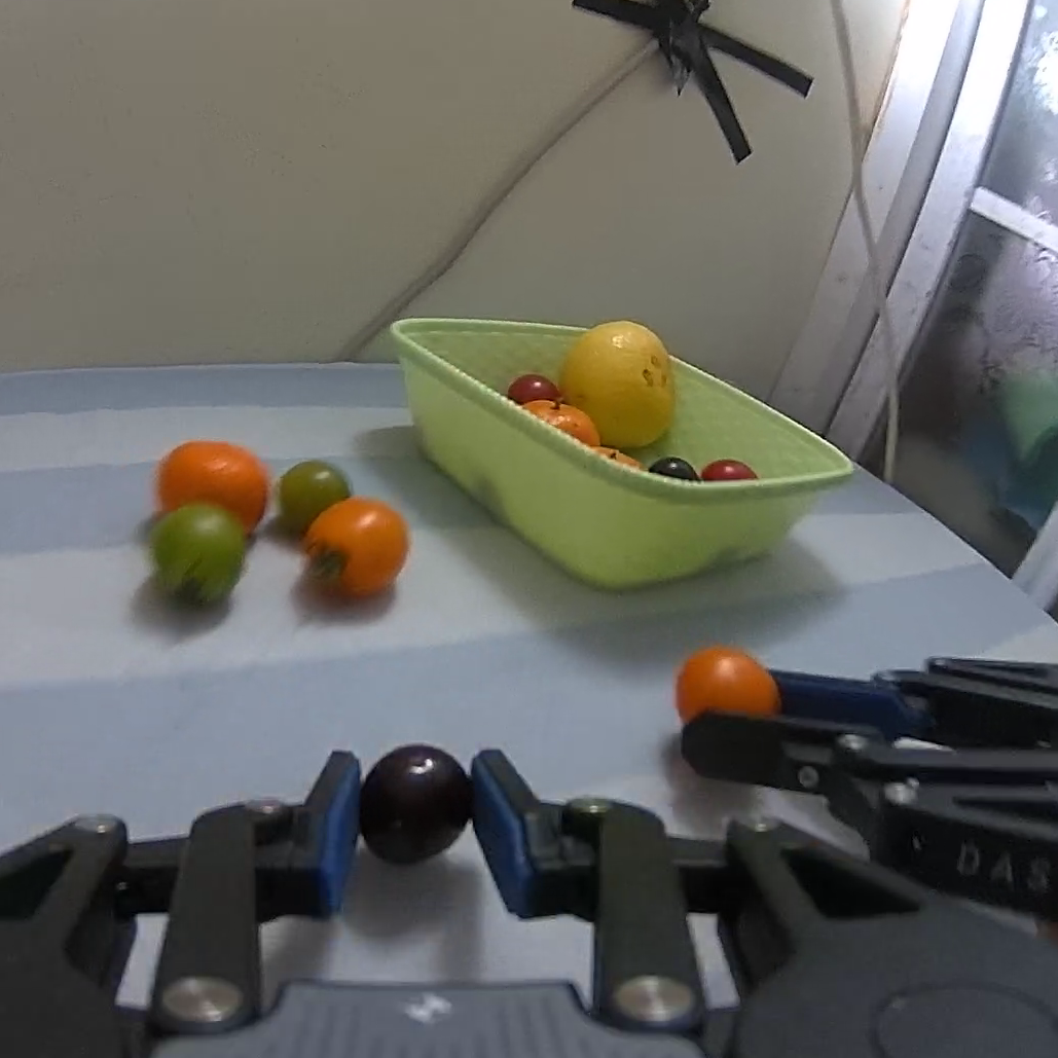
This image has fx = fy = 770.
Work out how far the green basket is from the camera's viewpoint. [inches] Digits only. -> 9.8
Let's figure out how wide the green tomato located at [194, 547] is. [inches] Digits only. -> 1.1
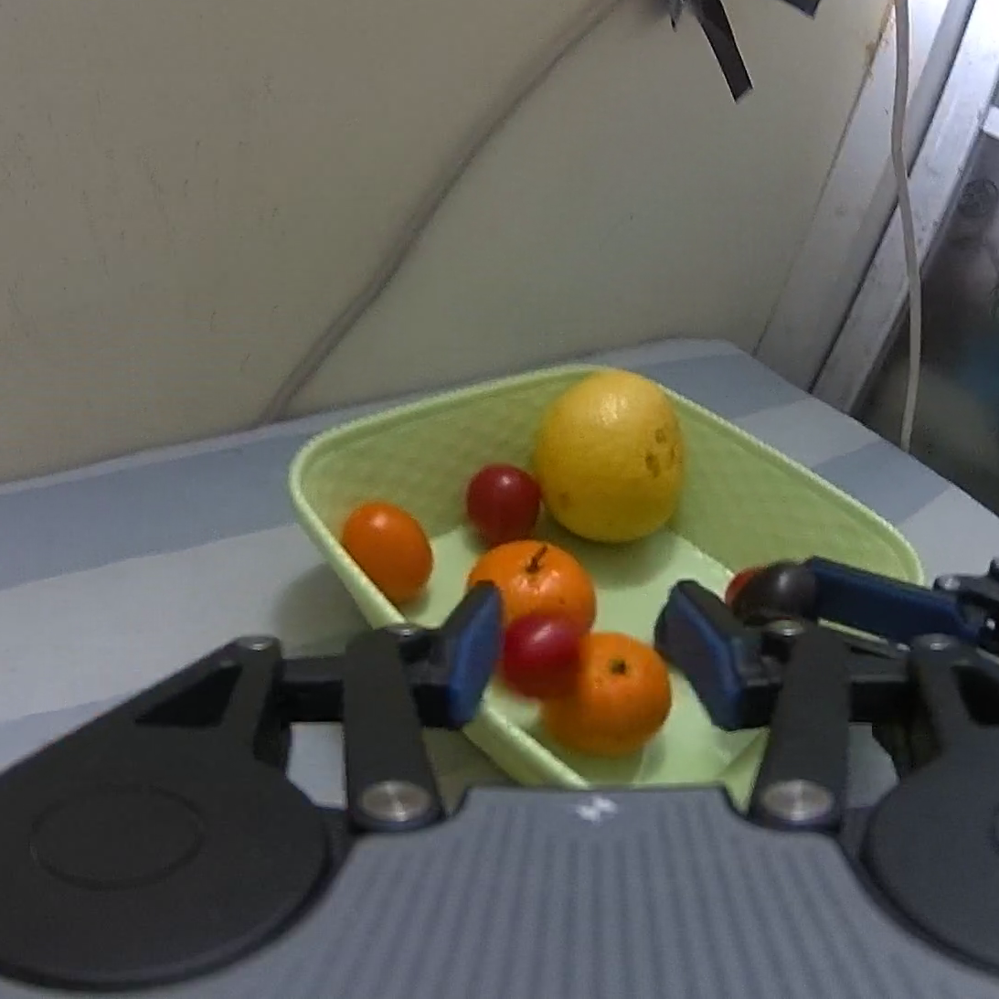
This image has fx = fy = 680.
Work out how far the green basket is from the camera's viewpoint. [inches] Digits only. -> 10.9
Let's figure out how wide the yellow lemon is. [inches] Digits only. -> 2.2
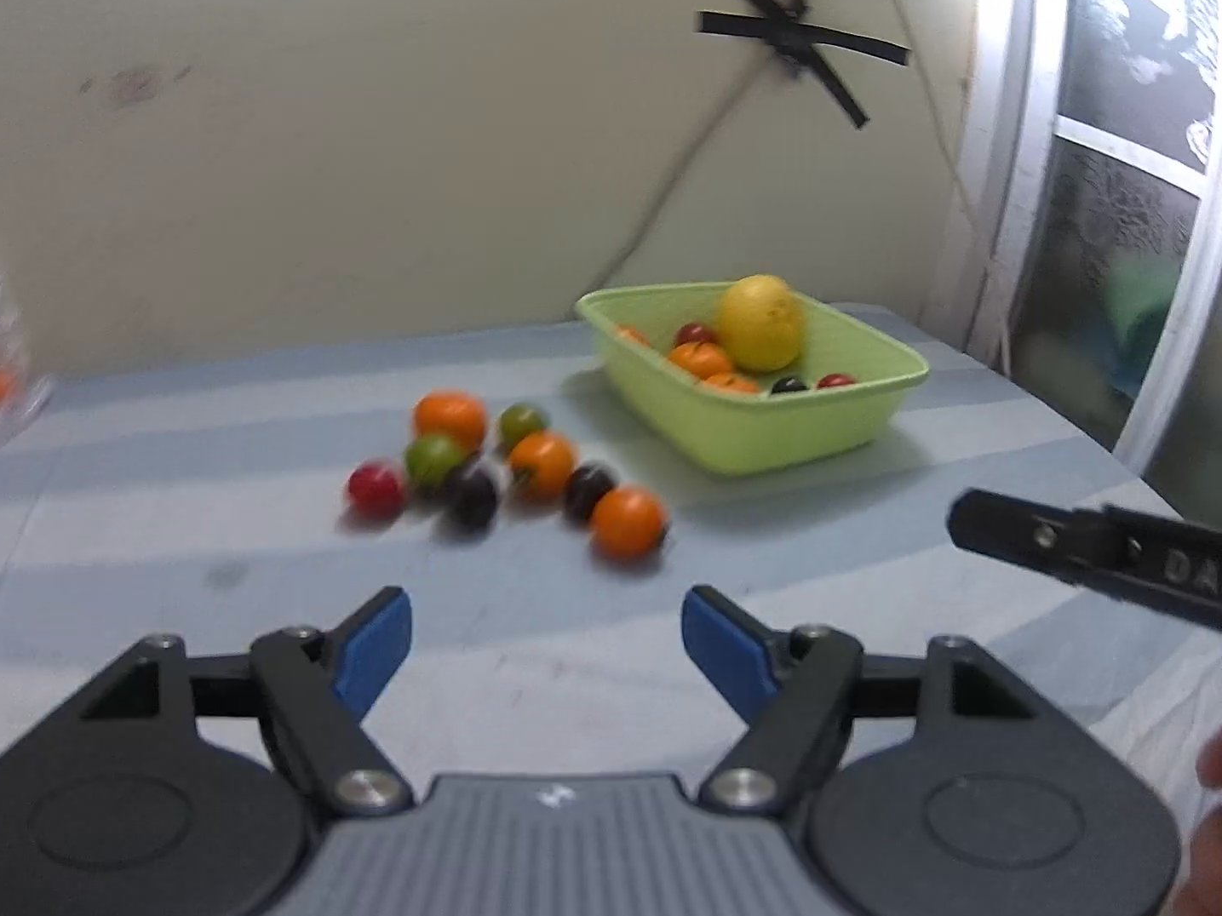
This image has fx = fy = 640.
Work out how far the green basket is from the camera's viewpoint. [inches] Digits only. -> 11.4
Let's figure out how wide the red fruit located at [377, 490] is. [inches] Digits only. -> 1.1
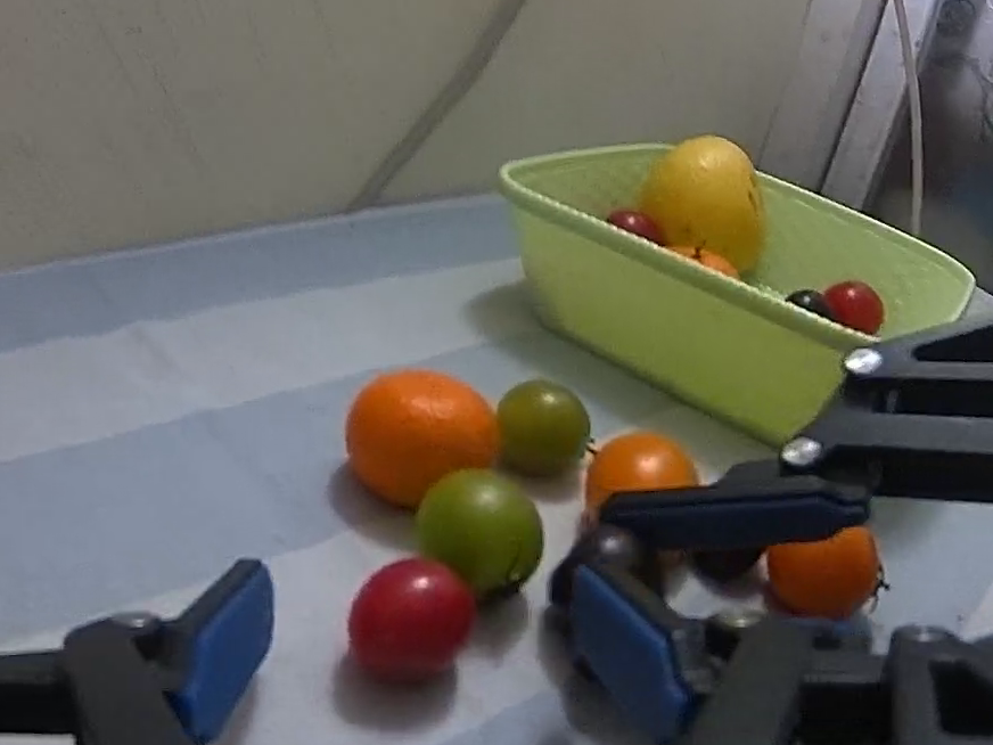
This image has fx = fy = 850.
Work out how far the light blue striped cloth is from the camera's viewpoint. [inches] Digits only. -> 8.1
